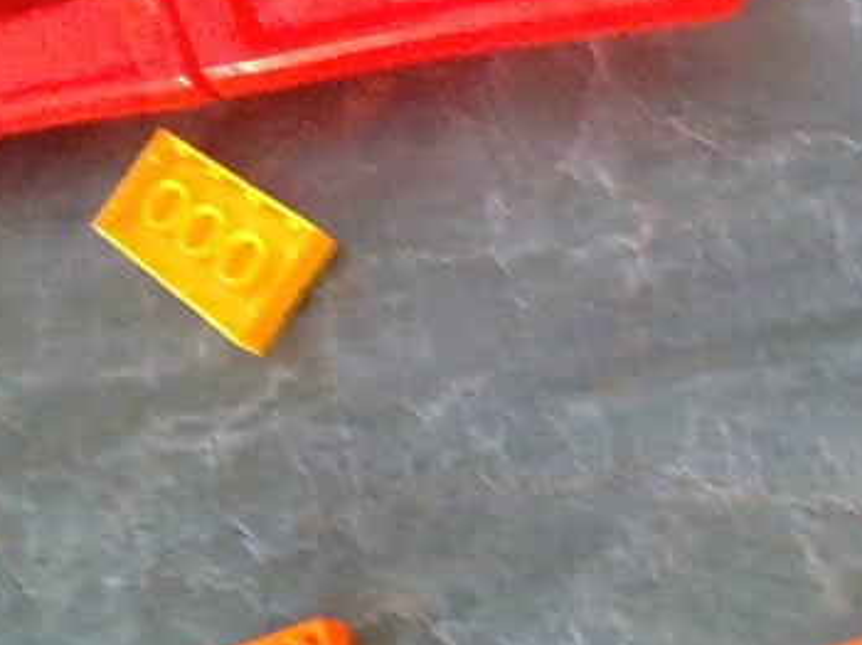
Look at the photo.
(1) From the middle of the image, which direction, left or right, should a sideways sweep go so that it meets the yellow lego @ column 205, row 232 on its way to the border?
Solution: left
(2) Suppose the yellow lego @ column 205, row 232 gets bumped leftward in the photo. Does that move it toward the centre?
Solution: no
